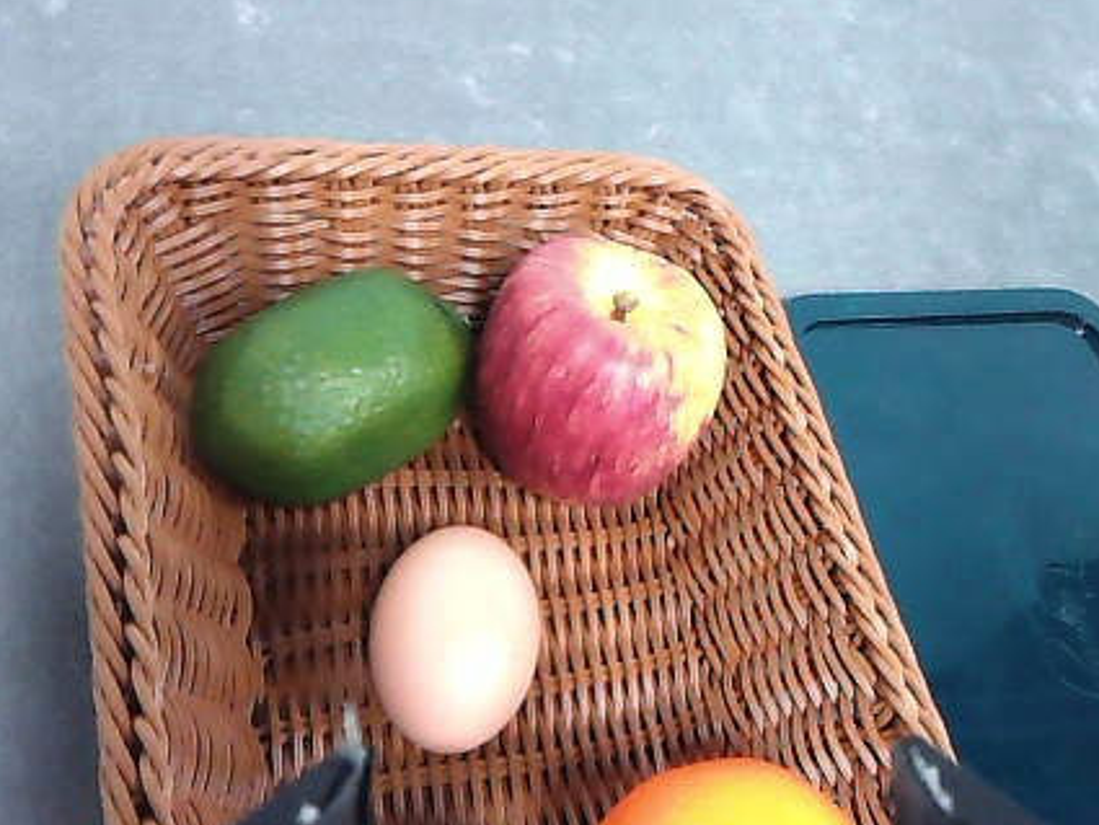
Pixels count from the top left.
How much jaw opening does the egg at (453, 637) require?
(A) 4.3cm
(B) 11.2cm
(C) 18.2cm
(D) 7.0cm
(A)
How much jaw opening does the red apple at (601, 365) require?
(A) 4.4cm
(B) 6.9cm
(B)
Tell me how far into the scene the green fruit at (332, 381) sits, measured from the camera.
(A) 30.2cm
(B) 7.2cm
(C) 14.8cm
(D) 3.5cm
(A)
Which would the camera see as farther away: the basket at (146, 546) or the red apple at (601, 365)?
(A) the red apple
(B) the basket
(A)
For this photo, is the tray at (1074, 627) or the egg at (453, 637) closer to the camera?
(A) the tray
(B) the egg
(B)
